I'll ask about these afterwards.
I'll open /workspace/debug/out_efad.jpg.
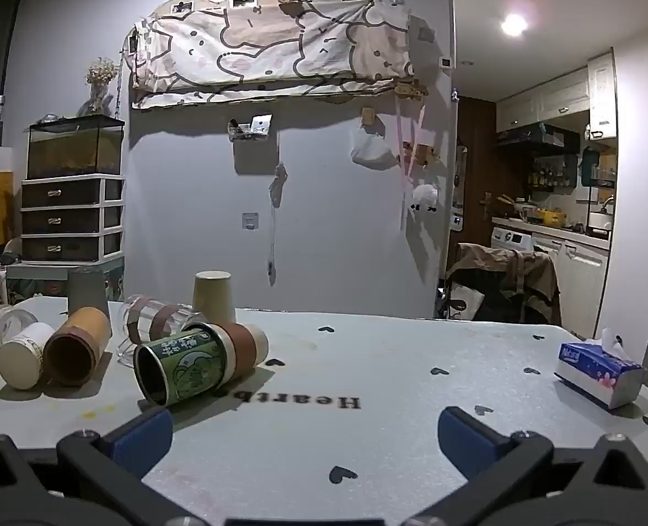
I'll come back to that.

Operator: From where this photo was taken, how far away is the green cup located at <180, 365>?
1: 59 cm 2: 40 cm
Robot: 2
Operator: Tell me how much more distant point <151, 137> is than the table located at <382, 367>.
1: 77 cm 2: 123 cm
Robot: 1
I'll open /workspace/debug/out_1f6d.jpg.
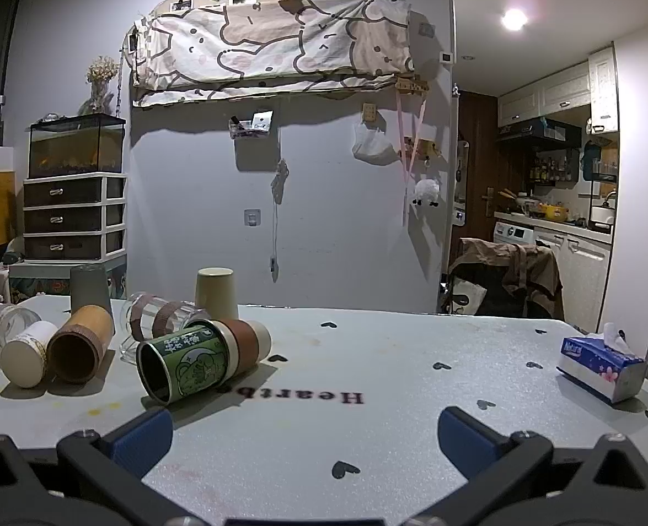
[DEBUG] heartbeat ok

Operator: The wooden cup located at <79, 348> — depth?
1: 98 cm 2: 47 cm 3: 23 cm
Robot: 2
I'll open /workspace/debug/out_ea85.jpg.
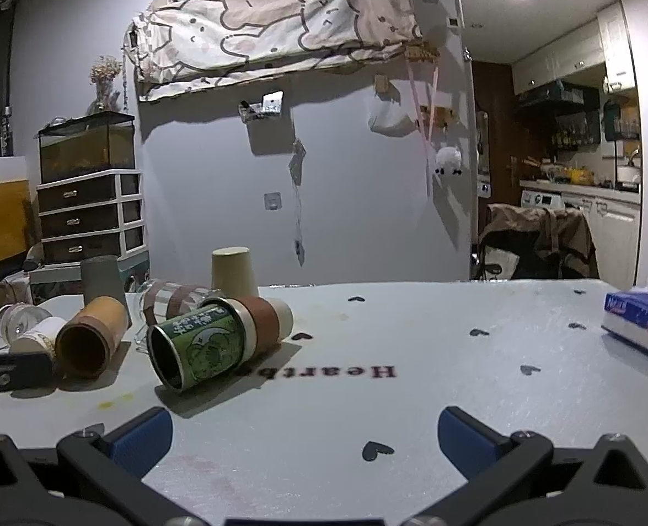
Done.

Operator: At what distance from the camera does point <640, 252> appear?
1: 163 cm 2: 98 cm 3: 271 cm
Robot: 1
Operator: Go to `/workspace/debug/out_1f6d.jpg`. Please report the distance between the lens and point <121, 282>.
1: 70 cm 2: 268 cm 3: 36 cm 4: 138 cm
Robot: 4
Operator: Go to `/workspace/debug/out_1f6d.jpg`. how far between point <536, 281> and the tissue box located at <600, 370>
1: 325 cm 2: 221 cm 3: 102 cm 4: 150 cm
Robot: 3
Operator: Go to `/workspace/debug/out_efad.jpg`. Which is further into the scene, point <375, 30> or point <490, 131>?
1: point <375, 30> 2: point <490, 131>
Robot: 2
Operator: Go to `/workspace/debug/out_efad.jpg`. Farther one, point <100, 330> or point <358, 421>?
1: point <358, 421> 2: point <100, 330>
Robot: 2
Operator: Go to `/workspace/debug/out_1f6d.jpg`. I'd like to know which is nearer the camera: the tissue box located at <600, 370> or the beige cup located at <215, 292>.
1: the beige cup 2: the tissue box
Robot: 2
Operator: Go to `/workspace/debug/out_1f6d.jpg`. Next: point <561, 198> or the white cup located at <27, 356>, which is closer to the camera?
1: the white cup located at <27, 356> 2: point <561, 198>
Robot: 1
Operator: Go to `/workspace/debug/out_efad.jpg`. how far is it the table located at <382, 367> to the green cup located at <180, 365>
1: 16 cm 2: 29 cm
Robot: 2
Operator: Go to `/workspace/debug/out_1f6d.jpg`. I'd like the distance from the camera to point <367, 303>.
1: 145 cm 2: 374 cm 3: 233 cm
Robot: 1
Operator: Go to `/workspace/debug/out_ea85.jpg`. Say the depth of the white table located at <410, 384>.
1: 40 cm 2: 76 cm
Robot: 1
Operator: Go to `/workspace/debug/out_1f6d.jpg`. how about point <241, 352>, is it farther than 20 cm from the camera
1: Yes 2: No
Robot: 1
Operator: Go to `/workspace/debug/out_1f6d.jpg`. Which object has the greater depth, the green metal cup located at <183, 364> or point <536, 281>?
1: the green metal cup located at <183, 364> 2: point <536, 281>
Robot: 2
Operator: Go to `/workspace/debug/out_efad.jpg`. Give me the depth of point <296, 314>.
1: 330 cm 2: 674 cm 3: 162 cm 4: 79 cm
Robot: 4
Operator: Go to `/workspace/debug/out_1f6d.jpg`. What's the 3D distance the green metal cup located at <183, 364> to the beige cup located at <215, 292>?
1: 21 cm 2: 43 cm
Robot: 1
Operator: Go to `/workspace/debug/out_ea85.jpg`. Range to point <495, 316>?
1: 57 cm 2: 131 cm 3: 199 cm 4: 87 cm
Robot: 1
